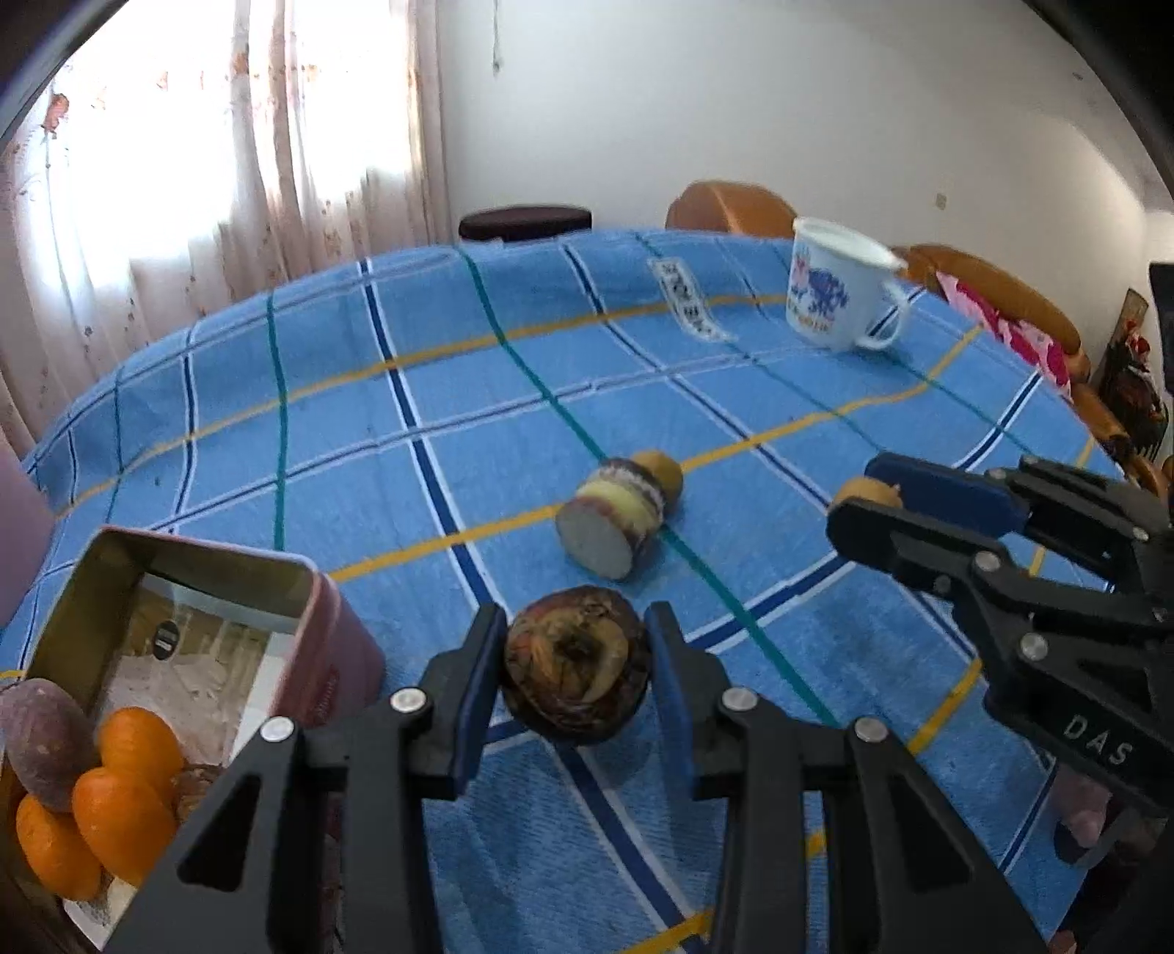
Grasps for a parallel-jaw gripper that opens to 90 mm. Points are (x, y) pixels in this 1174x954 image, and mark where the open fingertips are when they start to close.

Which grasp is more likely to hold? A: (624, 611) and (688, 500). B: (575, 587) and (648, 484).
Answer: B

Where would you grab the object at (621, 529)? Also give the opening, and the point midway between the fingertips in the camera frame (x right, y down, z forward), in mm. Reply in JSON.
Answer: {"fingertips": [[558, 503], [679, 561]], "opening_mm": 53, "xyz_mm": [16, 11, 168]}

